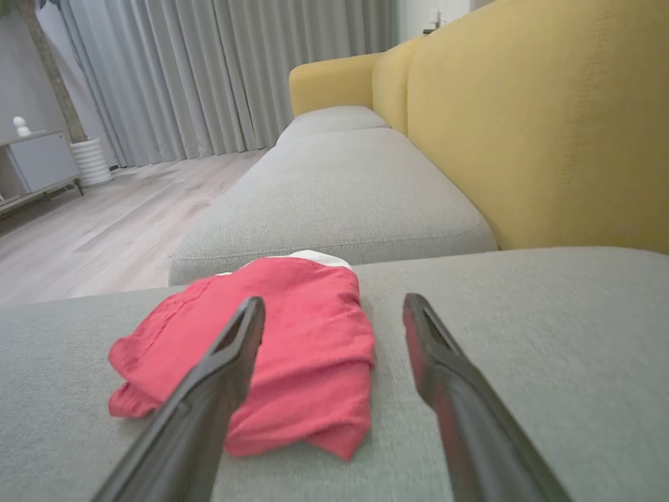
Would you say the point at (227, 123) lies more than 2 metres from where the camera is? Yes
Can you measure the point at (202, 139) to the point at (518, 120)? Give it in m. Straight line: 3.46 metres.
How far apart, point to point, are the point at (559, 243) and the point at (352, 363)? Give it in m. 0.45 metres
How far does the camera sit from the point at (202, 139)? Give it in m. Looks like 3.48 metres.
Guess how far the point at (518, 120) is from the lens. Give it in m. 0.55 metres, roughly.
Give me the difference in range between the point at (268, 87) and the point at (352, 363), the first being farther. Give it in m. by 3.10 metres
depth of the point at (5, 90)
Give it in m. About 2.42 metres.
